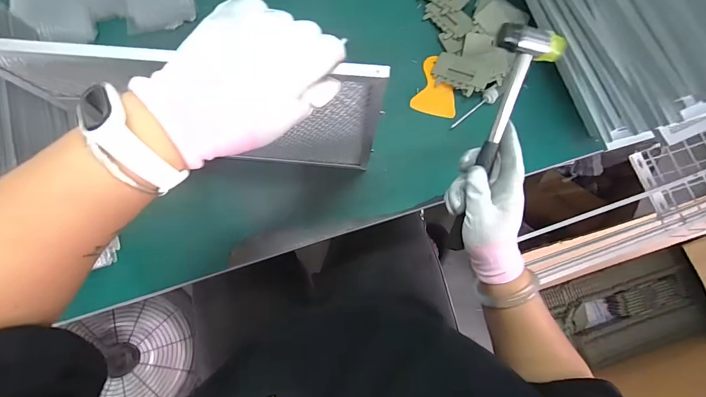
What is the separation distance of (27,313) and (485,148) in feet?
1.319

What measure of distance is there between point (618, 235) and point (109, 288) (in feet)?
3.165

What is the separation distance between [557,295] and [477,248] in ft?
2.173

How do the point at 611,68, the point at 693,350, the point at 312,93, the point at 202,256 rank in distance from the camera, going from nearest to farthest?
1. the point at 312,93
2. the point at 611,68
3. the point at 202,256
4. the point at 693,350

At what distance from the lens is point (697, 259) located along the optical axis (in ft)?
2.845

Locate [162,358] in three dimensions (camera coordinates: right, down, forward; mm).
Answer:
(-508, 428, 888)

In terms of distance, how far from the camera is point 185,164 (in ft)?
0.737

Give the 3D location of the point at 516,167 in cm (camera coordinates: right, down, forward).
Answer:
(17.4, -3.3, 35.3)

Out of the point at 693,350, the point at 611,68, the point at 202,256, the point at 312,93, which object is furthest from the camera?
the point at 693,350

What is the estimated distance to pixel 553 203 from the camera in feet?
3.483

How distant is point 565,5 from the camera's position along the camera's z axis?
447 millimetres

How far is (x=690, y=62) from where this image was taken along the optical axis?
32.5 cm

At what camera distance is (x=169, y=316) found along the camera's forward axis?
36.70 inches

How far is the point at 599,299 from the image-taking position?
35.87 inches

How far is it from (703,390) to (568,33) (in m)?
1.010

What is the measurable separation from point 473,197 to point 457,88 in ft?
0.772

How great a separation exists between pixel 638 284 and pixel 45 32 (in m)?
1.420

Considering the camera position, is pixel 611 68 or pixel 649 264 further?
pixel 649 264

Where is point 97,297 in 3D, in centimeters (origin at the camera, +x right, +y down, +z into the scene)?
(-35.0, 13.6, 45.7)

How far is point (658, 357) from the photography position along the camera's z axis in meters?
0.909

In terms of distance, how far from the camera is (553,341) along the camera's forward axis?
0.385 meters

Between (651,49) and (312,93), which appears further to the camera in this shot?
(651,49)

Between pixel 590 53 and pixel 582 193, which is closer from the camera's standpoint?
pixel 590 53
